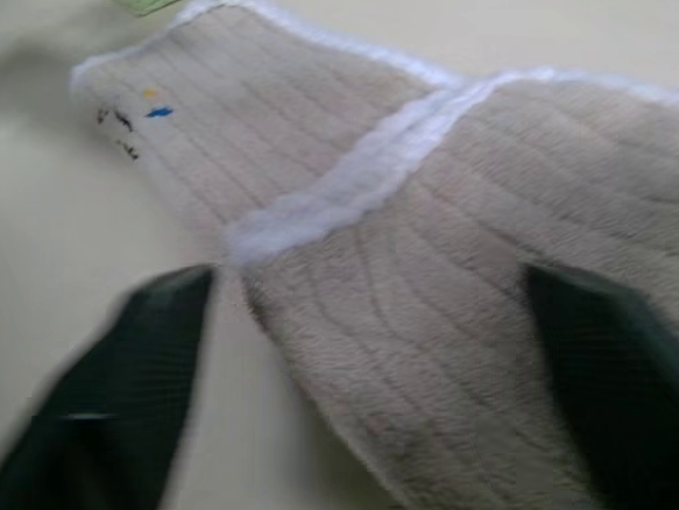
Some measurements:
Question: Which object has the greater depth, point [254, 11] or point [415, 305]? Answer in a sentence.
Answer: Measured from the camera, the farther of point [254, 11] and point [415, 305] is point [254, 11].

Question: Estimate the distance from the camera to point [329, 498]. [meters] Answer in a sentence.
Answer: Along the camera's viewing axis, point [329, 498] is 0.100 m out.

Question: I want to know how far point [361, 248] is from the camera. [meters] Answer in a sentence.
Answer: Seen from the camera, point [361, 248] lies at a depth of 0.115 m.

Question: Looking at this photo, what's the depth of point [13, 136]? [meters] Answer in a sentence.
Answer: The depth of point [13, 136] is 0.246 m.

Question: Give me the range from the camera to point [445, 96]. [meters] Answer in a sentence.
Answer: Point [445, 96] appears at a camera distance of 0.146 m.

